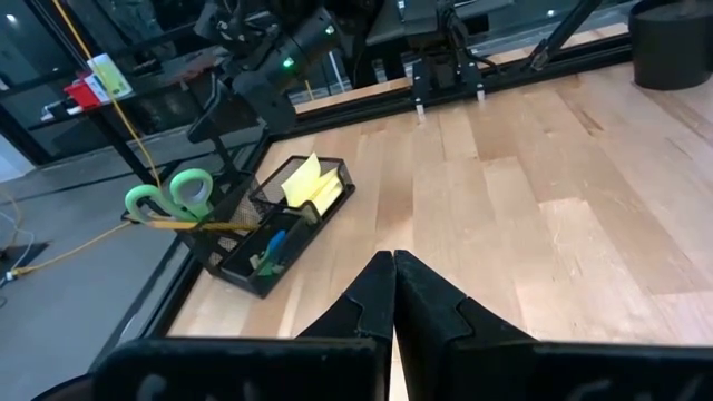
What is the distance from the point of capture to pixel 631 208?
35.8 centimetres

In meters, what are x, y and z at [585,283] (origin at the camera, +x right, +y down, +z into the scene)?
(0.197, 0.069, 0.313)

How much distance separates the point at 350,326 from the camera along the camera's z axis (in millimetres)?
60

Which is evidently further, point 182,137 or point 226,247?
point 182,137

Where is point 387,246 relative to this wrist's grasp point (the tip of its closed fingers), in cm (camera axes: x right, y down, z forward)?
(2.2, 3.0, 31.0)

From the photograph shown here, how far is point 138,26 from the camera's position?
3082 millimetres

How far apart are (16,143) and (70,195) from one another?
1.421 metres

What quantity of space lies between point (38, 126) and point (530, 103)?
2.845m

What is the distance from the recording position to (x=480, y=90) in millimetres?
618

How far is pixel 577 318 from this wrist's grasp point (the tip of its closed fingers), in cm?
25.9

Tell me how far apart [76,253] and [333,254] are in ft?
8.886

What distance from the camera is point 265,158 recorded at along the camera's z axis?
2.282 ft

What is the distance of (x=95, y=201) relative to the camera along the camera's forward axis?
2.976 m

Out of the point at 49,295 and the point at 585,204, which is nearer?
the point at 585,204

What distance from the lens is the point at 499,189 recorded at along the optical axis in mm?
437

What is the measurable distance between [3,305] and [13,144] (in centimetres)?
269.8

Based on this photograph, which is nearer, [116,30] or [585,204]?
[585,204]

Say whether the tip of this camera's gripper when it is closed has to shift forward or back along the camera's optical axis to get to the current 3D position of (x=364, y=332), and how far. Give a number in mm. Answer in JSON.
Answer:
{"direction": "back", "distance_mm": 51}

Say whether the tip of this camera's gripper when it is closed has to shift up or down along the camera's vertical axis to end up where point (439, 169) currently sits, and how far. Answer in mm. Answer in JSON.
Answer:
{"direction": "up", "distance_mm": 67}

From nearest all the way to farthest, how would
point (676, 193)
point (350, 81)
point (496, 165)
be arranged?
point (676, 193) → point (496, 165) → point (350, 81)

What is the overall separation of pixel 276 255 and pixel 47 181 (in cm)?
463.2

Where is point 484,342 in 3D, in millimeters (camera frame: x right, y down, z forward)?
(19, 22, 56)

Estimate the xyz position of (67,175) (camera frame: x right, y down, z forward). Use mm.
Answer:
(-3030, -297, 3694)

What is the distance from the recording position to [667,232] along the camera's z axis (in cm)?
32.7

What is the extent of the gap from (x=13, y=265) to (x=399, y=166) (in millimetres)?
3188

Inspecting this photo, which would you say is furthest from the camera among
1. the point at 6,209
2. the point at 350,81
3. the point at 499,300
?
the point at 6,209

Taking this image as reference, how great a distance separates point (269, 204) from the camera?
0.468 meters
